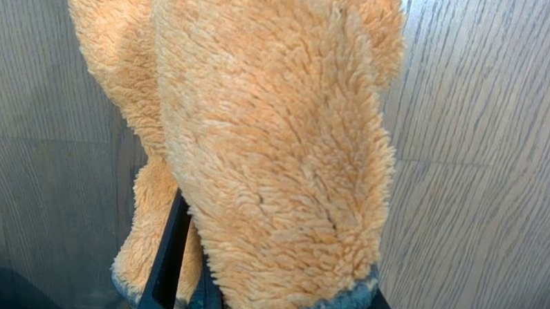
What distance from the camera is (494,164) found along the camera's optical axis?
437 millimetres

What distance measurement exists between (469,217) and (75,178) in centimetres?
38.4

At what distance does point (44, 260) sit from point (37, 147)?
13.1 centimetres

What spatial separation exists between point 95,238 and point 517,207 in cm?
41.3

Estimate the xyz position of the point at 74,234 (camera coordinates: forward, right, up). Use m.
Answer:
(0.440, -0.210, -0.084)

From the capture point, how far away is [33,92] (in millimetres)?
384

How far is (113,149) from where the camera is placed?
41.0cm

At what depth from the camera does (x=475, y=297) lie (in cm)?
48.6

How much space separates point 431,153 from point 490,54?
0.094m

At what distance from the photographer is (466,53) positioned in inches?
16.14

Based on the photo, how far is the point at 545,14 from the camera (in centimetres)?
39.9

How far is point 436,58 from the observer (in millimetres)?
410

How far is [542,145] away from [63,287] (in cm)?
49.1

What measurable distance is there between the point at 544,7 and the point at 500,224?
0.630 ft

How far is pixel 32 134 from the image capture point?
0.399 meters

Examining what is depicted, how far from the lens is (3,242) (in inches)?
17.23

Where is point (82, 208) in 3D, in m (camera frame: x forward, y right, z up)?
(0.430, -0.195, -0.054)

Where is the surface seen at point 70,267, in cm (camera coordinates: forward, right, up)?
(45.3, -22.2, -12.3)
